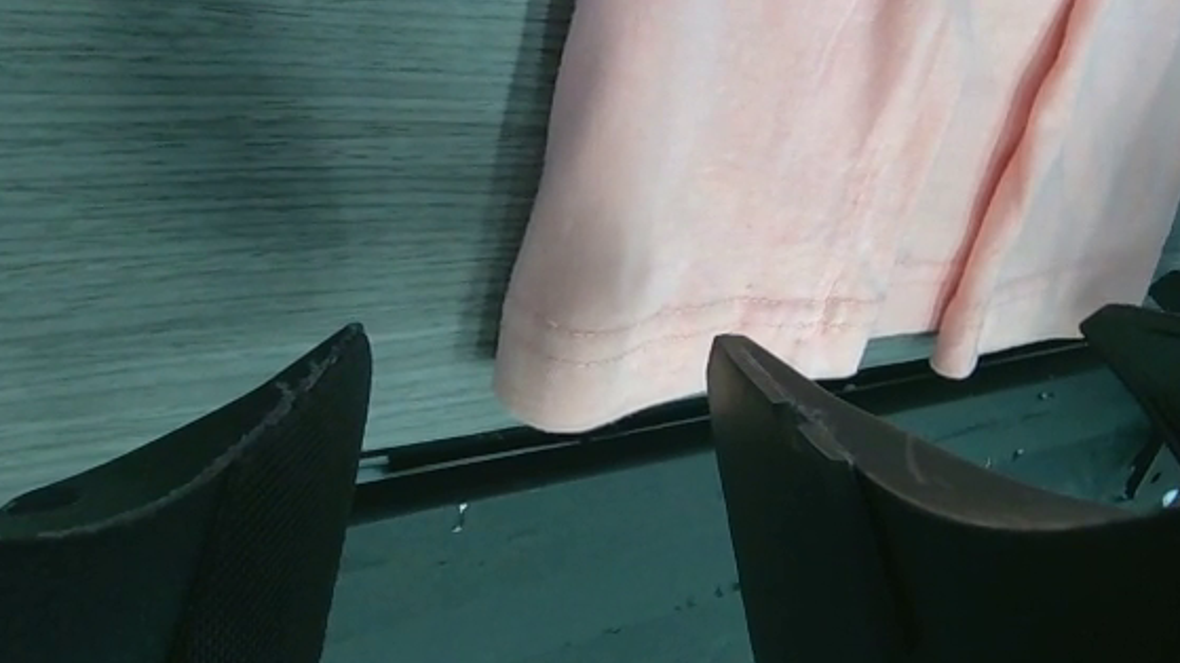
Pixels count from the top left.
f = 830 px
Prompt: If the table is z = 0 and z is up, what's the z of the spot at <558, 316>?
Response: 1.5 cm

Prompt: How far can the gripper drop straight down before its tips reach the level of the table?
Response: 2.9 cm

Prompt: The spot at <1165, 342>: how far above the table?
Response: 3.7 cm

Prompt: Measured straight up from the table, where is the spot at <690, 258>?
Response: 0.0 cm

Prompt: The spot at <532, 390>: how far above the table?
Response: 1.6 cm

